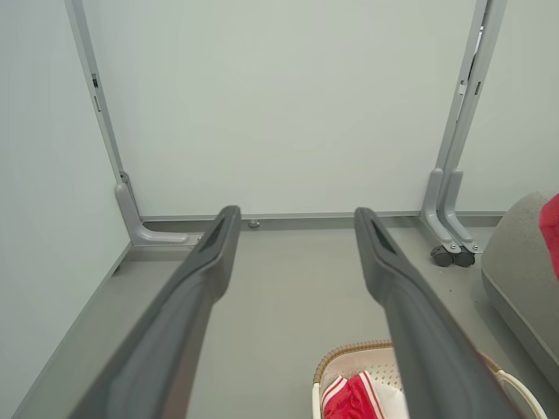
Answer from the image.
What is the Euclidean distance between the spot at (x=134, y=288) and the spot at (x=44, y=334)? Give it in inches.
10.9 in.
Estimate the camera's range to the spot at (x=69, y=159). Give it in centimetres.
55.4 cm.
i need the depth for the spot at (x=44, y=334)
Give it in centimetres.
50.0 cm.
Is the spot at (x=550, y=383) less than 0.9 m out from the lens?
Yes.
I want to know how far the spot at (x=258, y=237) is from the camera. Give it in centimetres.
95.9 cm.
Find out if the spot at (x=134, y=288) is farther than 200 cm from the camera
No.
